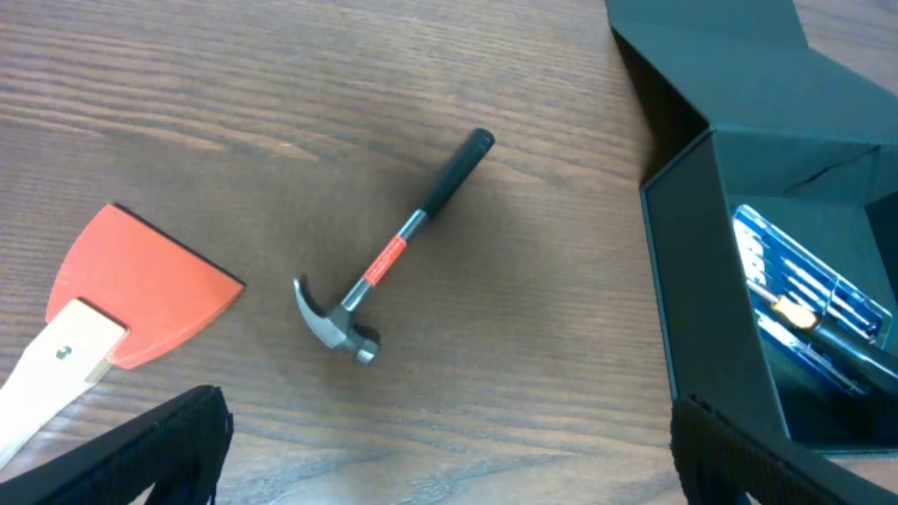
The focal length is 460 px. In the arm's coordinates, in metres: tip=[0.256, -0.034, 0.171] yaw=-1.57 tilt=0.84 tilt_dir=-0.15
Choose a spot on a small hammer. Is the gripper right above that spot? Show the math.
Small hammer: at (344, 335)
Where the gripper would land: (399, 423)
Error right in the picture: about -0.034 m
Error up in the picture: about 0.047 m
Picture right, in the arm's axes = (cos(yaw), sin(yaw)) = (cos(-1.57), sin(-1.57)) = (0.001, -1.000)
Picture up, in the arm's axes = (-sin(yaw), cos(yaw)) = (1.000, 0.001)
Move = error right * picture right + error up * picture up = -0.034 * (0.001, -1.000) + 0.047 * (1.000, 0.001) = (0.047, 0.034) m
Target = tip + move = (0.256, -0.034) + (0.047, 0.034) = (0.303, 0.000) m
Distance to move = sqrt(0.047^2 + 0.034^2) = 0.058 m
Lined up (within 0.02 m)? 0.058 >= 0.02, so no
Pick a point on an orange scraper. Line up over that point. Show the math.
Orange scraper: at (142, 293)
Where the gripper would land: (399, 423)
Error right in the picture: about -0.148 m
Error up in the picture: about 0.068 m
Picture right, in the arm's axes = (cos(yaw), sin(yaw)) = (cos(-1.57), sin(-1.57)) = (0.001, -1.000)
Picture up, in the arm's axes = (-sin(yaw), cos(yaw)) = (1.000, 0.001)
Move = error right * picture right + error up * picture up = -0.148 * (0.001, -1.000) + 0.068 * (1.000, 0.001) = (0.068, 0.148) m
Target = tip + move = (0.256, -0.034) + (0.068, 0.148) = (0.324, 0.114) m
Distance to move = sqrt(0.068^2 + 0.148^2) = 0.163 m
Lined up before moving (within 0.02 m)? 0.163 >= 0.02, so no
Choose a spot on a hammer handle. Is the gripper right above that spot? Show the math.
Hammer handle: at (481, 139)
Where the gripper would land: (399, 423)
Error right in the picture: about 0.050 m
Error up in the picture: about 0.193 m
Picture right, in the arm's axes = (cos(yaw), sin(yaw)) = (cos(-1.57), sin(-1.57)) = (0.001, -1.000)
Picture up, in the arm's axes = (-sin(yaw), cos(yaw)) = (1.000, 0.001)
Move = error right * picture right + error up * picture up = 0.050 * (0.001, -1.000) + 0.193 * (1.000, 0.001) = (0.193, -0.050) m
Target = tip + move = (0.256, -0.034) + (0.193, -0.050) = (0.449, -0.084) m
Distance to move = sqrt(0.193^2 + (-0.050)^2) = 0.199 m
Lined up (within 0.02 m)? 0.199 >= 0.02, so no
